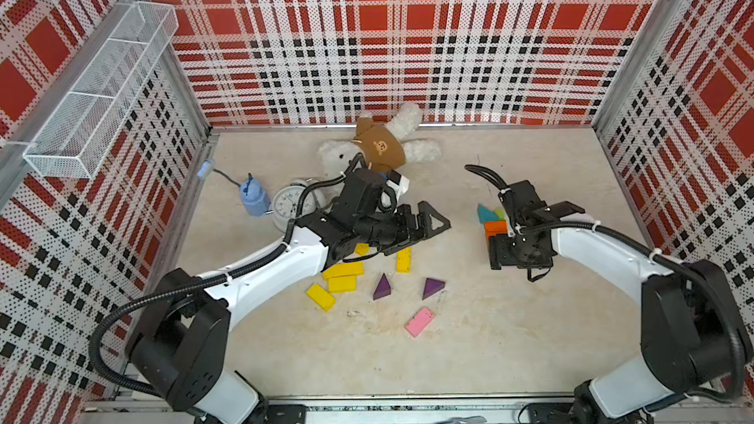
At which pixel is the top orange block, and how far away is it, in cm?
(490, 226), 101.4 cm
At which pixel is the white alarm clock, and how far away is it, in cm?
(285, 202), 102.7 cm
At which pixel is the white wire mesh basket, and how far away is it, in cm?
(75, 143), 69.3 cm
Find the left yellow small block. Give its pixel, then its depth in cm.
(321, 297), 90.6 cm
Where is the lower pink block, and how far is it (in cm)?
(423, 318), 87.2 cm
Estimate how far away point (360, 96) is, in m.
1.222
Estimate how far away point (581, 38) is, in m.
1.057
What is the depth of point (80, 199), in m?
0.776
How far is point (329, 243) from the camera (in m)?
0.596
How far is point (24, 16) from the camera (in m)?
0.662
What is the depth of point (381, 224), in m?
0.712
